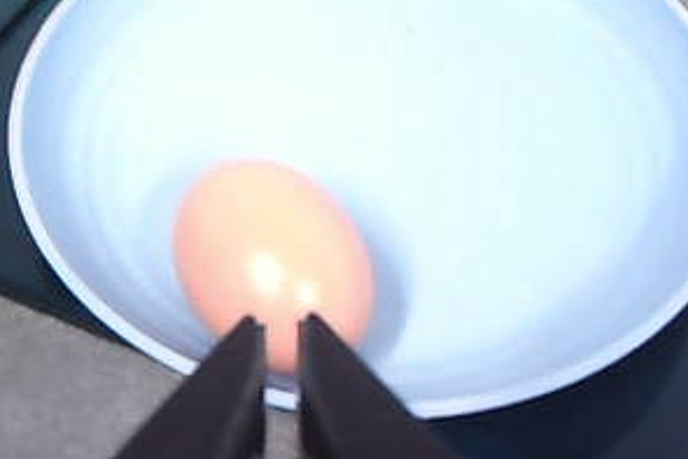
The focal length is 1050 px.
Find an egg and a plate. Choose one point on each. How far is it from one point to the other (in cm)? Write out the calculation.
Egg: at (269, 248), depth ~ 24.0 cm
Plate: at (507, 101), depth ~ 31.8 cm
Difference across the image ~ 7.8 cm
Depth difference = 31.8 - 24.0 = 7.8 cm
Straight-line distance = sqrt(difference across the image**2 + depth difference**2) = sqrt(7.8**2 + 7.8**2) = 11.0 cm
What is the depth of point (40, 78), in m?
0.301
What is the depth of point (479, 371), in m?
0.251
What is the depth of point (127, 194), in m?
0.295
